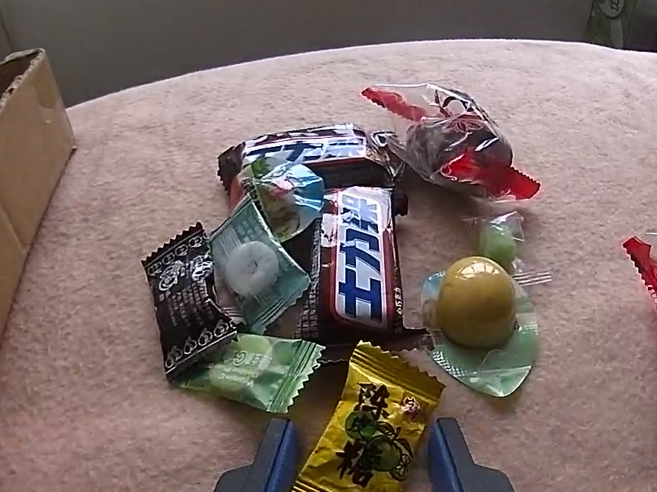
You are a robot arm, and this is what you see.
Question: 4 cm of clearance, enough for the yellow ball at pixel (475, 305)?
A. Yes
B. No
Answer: A.

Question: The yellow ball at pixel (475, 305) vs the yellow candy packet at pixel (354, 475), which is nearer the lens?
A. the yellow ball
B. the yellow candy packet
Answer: B.

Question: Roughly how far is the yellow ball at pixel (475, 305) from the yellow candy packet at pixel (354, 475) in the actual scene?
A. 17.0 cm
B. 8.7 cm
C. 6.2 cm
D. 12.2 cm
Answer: C.

